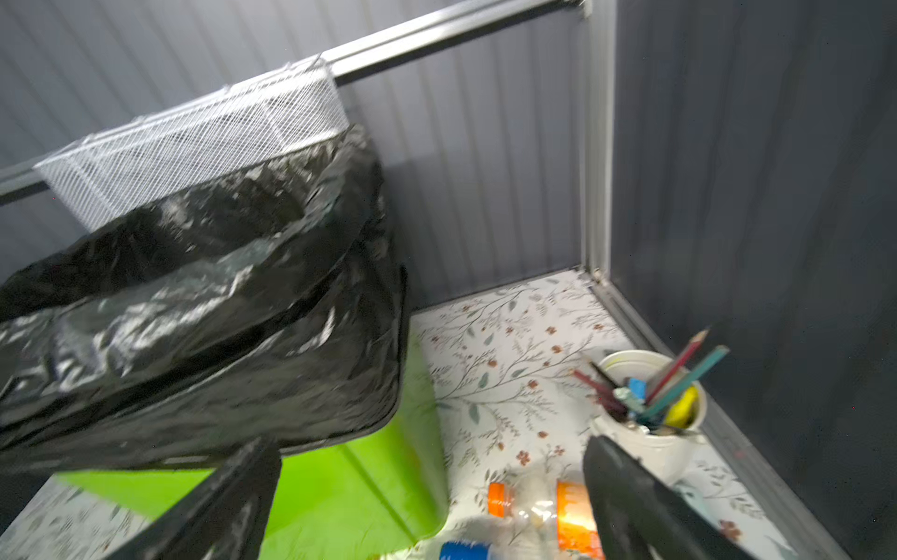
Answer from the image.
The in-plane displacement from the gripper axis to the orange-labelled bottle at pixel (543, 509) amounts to 12.3 centimetres right and 28.1 centimetres down.
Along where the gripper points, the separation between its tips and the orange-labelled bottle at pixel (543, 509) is 13.3 centimetres.
